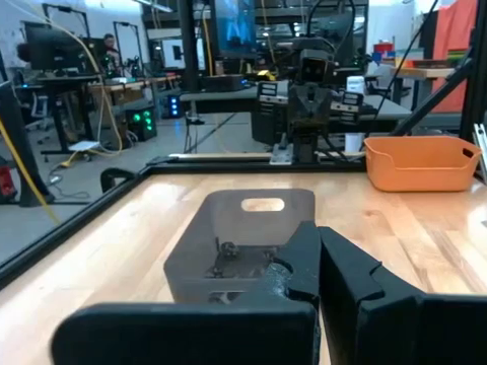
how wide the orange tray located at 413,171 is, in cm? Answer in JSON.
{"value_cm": 19.9}

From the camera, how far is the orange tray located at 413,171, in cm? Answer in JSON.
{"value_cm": 61.0}

